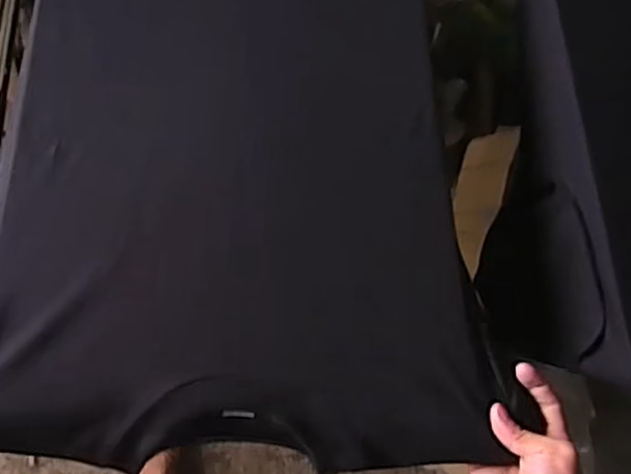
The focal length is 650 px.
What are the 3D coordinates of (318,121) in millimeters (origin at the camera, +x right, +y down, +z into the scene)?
(1, -115, 639)

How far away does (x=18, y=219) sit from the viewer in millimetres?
541

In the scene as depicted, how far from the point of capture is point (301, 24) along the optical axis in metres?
0.682

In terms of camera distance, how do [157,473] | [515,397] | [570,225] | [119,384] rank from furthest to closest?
[157,473]
[570,225]
[515,397]
[119,384]

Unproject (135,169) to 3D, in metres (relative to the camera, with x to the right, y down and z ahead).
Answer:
(-0.168, -0.063, 0.588)

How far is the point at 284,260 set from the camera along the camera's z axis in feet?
1.937

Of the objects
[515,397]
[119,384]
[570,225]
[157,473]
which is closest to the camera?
[119,384]

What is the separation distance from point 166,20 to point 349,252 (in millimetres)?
303

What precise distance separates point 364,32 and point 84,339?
41.6cm

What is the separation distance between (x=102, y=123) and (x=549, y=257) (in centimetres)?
45.9

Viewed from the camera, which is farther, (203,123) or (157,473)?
(157,473)

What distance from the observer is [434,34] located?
156.1cm

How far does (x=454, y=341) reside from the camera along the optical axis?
57.8cm

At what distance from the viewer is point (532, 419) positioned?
1.914 ft

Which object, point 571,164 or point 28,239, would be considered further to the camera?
point 571,164

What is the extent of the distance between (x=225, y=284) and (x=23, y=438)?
20.1cm

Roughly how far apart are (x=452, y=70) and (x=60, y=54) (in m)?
1.067

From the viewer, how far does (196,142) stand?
24.05 inches

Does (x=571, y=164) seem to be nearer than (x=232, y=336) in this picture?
No

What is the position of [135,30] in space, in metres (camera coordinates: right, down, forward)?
(-0.184, -0.210, 0.635)

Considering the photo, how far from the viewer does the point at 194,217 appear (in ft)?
1.905

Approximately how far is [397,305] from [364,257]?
0.052 metres

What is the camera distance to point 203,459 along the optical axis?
1345mm
